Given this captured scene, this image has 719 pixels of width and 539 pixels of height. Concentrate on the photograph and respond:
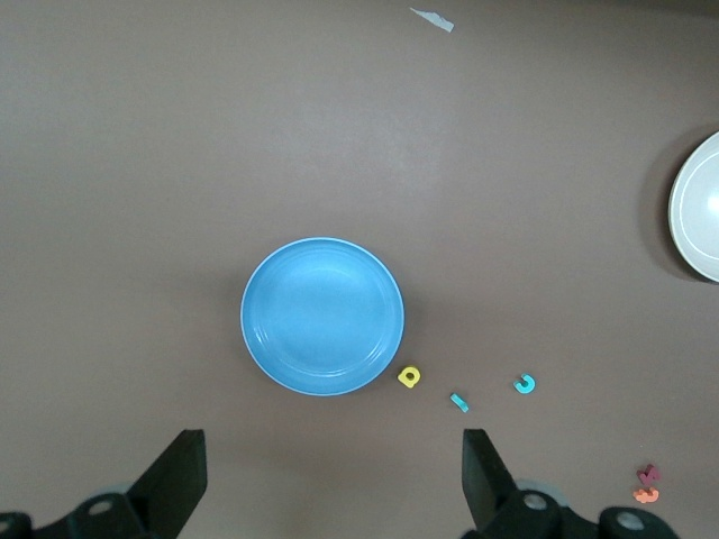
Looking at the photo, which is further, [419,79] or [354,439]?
[354,439]

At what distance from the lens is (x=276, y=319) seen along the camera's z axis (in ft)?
1.796

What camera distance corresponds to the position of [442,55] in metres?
0.507

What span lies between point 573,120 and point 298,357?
1.463 feet

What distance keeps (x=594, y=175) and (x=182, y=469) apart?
555mm

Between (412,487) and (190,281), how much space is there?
404 millimetres

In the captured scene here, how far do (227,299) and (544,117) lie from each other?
0.447 metres

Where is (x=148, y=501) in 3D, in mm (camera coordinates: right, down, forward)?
(-56, 60, 113)

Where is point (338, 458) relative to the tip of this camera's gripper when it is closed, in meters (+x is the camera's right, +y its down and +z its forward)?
(-0.022, 0.185, 0.419)

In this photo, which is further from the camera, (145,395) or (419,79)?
(145,395)

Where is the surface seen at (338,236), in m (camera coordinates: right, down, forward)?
(-0.030, -0.047, 0.539)

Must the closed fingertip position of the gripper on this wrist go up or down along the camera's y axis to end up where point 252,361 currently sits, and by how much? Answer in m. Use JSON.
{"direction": "down", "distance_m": 0.049}

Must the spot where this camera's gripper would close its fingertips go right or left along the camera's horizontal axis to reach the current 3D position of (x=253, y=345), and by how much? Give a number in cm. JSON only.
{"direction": "left", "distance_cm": 12.4}

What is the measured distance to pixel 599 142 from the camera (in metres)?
0.525

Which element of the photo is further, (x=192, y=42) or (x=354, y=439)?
(x=354, y=439)

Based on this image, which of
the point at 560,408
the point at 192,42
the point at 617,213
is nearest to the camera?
the point at 192,42

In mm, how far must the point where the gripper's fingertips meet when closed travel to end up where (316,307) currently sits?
386

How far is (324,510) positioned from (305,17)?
62.8 centimetres

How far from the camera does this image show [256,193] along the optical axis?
52.9cm

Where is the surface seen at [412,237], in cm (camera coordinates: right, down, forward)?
(6.2, -4.6, 54.0)

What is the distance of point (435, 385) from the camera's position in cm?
56.9

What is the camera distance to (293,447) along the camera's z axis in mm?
580

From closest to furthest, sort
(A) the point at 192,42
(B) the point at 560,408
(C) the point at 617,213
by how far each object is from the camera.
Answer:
(A) the point at 192,42, (C) the point at 617,213, (B) the point at 560,408

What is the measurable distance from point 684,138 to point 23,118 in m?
0.795

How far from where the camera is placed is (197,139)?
518 millimetres

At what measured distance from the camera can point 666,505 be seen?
23.65 inches

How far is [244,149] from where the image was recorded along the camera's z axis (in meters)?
0.520
